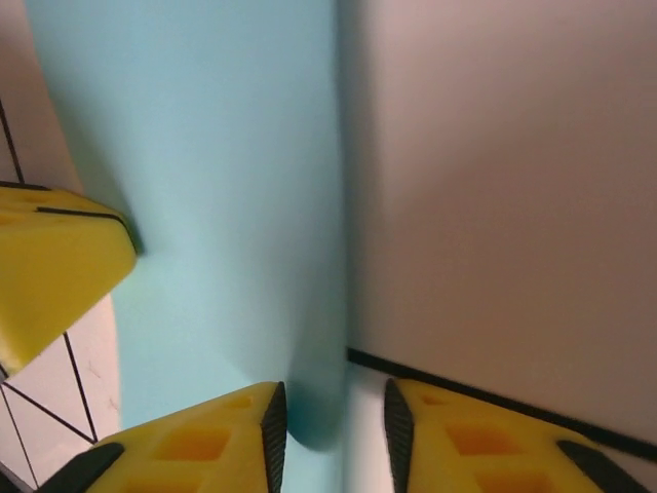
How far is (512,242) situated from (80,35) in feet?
0.390

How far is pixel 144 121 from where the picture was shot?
106 mm

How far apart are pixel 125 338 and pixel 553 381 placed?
13.7cm

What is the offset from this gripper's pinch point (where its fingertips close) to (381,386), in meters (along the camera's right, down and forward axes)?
(0.010, -0.003, 0.002)

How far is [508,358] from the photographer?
0.077 m

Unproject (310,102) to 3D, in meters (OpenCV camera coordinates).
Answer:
(-0.003, -0.029, 0.080)

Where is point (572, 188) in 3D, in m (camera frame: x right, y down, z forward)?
(0.038, -0.010, 0.062)

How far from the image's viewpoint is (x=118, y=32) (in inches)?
3.92

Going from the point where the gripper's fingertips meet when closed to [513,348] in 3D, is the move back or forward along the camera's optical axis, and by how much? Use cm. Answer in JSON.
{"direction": "back", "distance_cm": 1.8}

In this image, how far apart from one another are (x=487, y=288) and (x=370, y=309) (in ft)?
0.084

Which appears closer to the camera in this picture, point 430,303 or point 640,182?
point 640,182

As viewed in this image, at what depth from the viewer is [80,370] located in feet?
0.580

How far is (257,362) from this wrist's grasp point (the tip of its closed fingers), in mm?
30

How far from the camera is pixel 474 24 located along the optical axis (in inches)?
2.43

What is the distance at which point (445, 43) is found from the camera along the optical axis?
0.212 feet

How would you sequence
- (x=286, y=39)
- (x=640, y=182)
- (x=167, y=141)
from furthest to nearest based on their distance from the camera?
(x=167, y=141), (x=286, y=39), (x=640, y=182)

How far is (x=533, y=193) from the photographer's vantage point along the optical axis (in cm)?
6.5

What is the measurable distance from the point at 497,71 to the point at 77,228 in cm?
10.1

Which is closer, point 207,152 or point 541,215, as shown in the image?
point 541,215

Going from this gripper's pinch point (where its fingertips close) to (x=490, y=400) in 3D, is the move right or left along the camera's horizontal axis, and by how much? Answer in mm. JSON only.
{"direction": "right", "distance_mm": 31}

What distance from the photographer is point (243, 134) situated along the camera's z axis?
91 millimetres

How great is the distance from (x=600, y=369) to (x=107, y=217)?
0.125 meters

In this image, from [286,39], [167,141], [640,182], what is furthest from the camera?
[167,141]

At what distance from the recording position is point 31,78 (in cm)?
12.5

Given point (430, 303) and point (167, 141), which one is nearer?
point (430, 303)

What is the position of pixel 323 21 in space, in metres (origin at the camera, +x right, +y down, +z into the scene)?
(-0.001, -0.042, 0.073)
